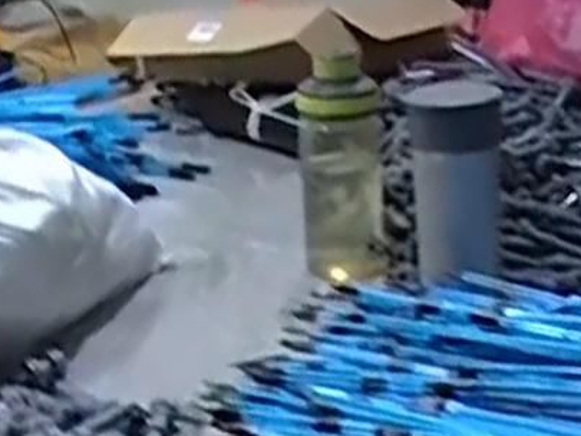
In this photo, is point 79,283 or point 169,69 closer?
point 79,283

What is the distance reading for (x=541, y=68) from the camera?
105.1 cm

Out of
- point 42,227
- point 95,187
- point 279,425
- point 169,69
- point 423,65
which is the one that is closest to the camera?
point 279,425

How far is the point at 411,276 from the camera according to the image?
2.867 feet

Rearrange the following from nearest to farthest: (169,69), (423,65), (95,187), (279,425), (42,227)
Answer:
1. (279,425)
2. (42,227)
3. (95,187)
4. (423,65)
5. (169,69)

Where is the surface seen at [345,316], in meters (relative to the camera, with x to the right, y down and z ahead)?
(0.037, 0.066, 0.734)

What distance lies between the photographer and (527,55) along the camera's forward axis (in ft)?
3.465

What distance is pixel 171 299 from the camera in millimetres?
895

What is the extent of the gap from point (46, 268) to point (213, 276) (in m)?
0.186

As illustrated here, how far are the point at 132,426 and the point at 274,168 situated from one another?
22.42 inches

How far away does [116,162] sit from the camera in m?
1.120

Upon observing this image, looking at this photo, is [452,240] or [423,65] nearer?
[452,240]

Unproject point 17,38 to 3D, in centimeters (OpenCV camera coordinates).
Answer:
(-53.6, -35.5, 216.3)

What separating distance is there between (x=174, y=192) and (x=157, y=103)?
0.292 meters

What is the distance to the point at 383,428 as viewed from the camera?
58.9 centimetres

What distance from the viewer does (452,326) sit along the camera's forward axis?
0.700 meters

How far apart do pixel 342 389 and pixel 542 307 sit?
17.4 centimetres

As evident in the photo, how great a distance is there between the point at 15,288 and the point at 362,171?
0.927ft

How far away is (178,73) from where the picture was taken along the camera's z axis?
1.349m

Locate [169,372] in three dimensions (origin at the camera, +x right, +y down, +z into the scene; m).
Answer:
(-0.082, 0.106, 0.760)

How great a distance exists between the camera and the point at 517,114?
3.312 feet

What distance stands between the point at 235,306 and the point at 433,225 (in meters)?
0.170

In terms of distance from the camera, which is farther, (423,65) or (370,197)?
(423,65)
